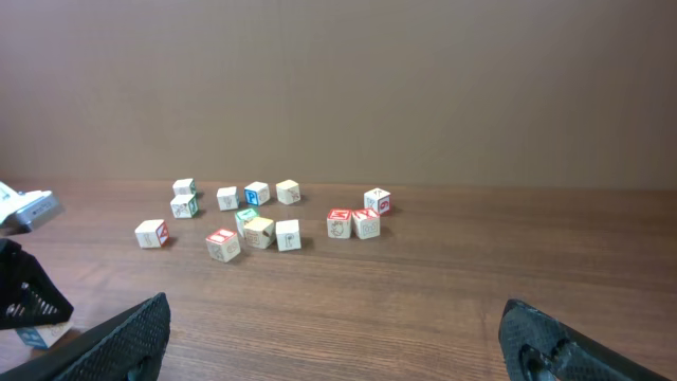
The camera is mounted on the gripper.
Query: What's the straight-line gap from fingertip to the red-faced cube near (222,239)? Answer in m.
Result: 0.376 metres
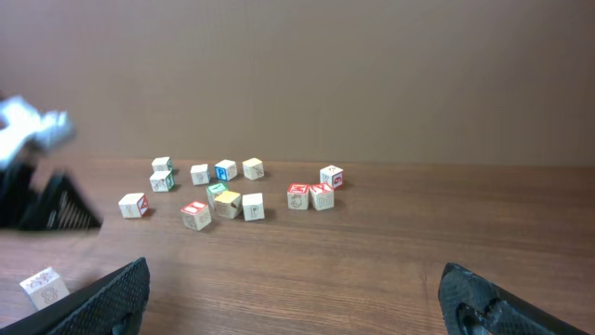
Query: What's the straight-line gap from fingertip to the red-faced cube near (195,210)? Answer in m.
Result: 0.376 metres
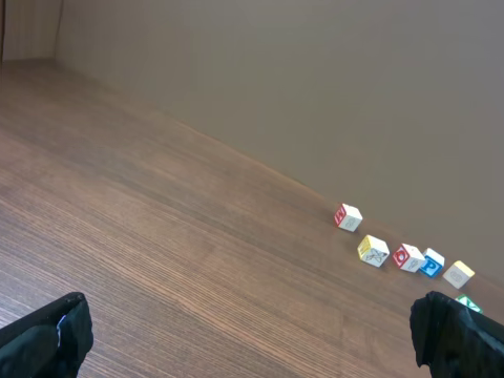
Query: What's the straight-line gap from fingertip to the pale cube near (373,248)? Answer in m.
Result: 0.423 metres
